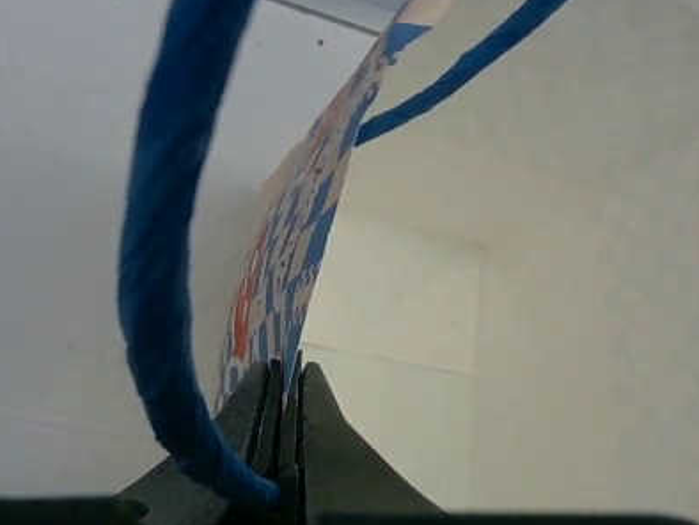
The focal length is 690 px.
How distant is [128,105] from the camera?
426 millimetres

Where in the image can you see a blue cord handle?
(167, 204)

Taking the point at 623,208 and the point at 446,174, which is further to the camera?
the point at 446,174

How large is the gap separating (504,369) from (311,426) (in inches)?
12.37

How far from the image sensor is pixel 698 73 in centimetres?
24.4

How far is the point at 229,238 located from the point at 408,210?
0.109 m

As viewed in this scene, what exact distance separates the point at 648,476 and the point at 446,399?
137mm

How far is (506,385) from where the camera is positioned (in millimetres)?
391

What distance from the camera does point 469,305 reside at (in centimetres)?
42.1

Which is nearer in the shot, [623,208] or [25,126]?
[623,208]

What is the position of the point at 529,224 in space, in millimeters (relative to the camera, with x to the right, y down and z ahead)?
(95, -20, 371)

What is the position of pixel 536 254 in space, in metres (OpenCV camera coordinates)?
(0.099, -0.004, 0.374)

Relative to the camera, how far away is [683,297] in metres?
0.283

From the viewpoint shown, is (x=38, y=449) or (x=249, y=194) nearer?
(x=38, y=449)

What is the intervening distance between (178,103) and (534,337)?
0.353 m

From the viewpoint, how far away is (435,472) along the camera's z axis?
1.306 ft

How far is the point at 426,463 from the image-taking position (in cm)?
39.9

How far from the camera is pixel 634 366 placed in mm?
306
